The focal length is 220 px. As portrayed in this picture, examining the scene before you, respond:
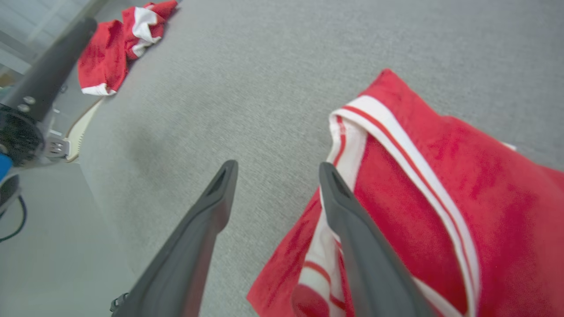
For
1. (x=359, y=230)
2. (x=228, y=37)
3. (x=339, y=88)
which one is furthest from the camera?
(x=228, y=37)

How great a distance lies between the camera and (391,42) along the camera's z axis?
0.192 m

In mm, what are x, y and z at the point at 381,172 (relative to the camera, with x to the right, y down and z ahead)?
(62, 10, 131)

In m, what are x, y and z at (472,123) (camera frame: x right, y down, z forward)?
(0.128, -0.022, 0.140)

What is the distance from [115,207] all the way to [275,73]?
0.255 metres

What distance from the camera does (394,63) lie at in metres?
0.181

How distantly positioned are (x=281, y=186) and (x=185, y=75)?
0.224 metres

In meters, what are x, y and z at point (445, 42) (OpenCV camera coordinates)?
(0.137, -0.094, 0.173)

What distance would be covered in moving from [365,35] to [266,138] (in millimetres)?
138

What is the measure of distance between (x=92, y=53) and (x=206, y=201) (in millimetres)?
489

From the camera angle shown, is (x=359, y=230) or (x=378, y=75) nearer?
(x=359, y=230)

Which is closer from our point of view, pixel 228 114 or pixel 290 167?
pixel 290 167

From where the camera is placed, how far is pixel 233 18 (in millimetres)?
312

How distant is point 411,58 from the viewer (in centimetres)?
17.7

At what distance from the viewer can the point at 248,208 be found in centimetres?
18.2

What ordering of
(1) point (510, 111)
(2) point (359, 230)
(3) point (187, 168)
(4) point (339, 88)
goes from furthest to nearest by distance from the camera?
(3) point (187, 168)
(4) point (339, 88)
(1) point (510, 111)
(2) point (359, 230)

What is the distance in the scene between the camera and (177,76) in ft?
0.986

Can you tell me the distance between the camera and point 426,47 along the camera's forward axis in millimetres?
177

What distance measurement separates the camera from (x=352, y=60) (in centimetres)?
19.8

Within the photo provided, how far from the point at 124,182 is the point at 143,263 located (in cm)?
11.4

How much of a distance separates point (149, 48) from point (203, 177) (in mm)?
328

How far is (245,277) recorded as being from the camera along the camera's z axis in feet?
0.541

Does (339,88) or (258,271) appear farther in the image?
(339,88)
